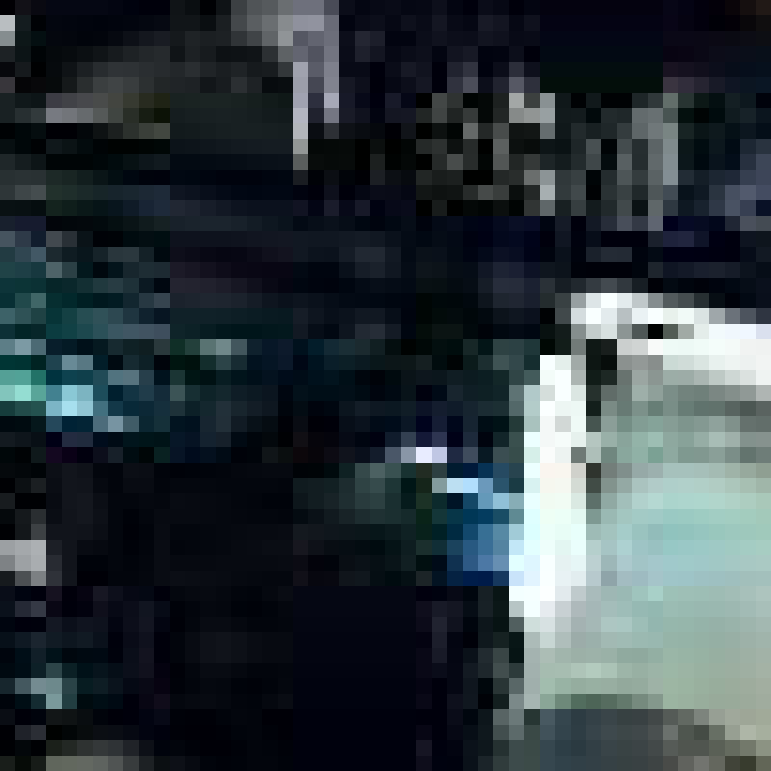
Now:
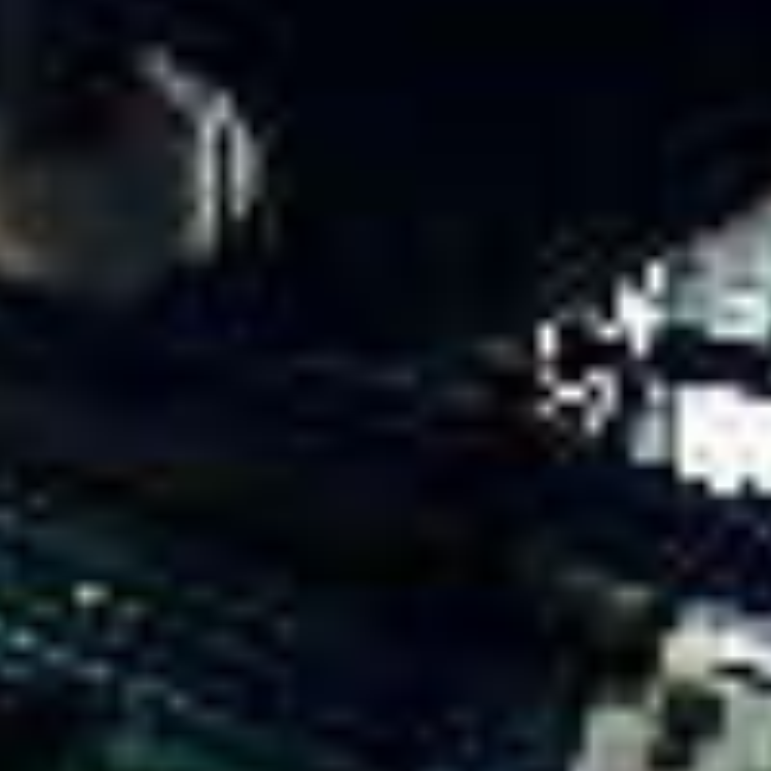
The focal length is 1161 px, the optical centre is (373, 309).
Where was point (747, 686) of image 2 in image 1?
[629, 332]
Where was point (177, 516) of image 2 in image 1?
[274, 279]
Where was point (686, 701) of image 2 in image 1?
[595, 352]
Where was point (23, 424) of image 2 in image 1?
[172, 220]
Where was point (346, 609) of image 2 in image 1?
[384, 323]
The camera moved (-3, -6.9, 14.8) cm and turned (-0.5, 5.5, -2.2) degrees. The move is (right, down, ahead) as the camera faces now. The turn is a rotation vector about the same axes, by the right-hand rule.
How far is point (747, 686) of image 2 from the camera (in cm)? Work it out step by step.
In image 1: (629, 332)
Lens distortion: too large to triangulate
Estimated depth ≈ 22.6 cm
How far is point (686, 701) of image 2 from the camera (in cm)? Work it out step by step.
In image 1: (595, 352)
Lens distortion: too large to triangulate
Estimated depth ≈ 23.3 cm
